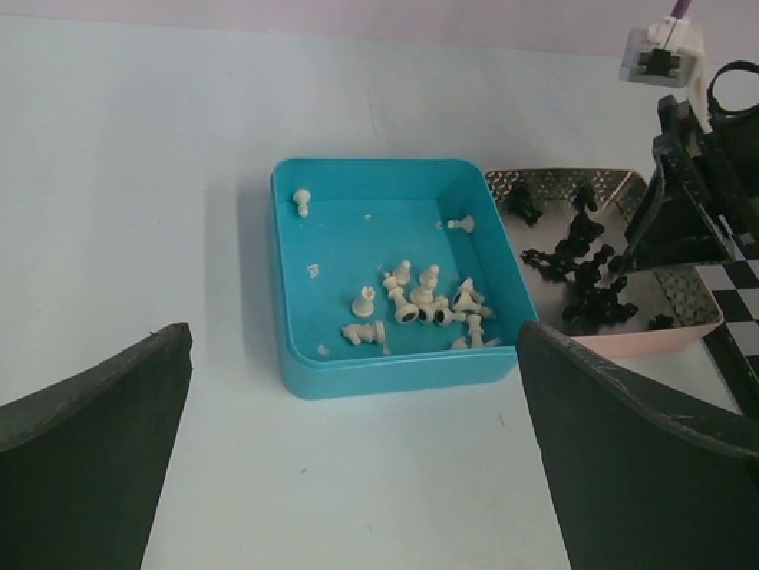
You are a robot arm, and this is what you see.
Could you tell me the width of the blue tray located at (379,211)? roughly 18.9 cm
